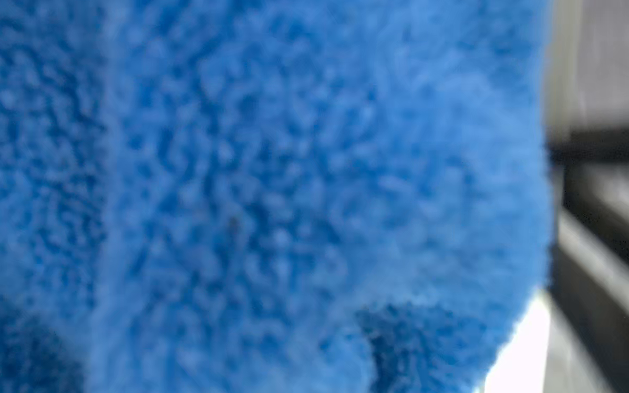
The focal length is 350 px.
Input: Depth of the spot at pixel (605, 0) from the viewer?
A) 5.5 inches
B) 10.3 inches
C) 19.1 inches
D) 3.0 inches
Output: A)
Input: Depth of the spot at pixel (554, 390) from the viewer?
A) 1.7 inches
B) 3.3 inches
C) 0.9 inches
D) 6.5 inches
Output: D)
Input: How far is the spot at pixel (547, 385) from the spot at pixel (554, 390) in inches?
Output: 0.2 inches
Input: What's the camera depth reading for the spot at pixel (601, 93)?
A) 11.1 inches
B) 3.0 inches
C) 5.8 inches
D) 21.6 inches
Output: C)
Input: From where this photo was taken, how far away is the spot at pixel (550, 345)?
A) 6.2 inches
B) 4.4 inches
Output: A)
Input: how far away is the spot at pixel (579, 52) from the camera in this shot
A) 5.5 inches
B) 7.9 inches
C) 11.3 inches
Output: A)
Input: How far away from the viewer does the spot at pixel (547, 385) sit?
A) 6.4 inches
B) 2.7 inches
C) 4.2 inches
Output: A)
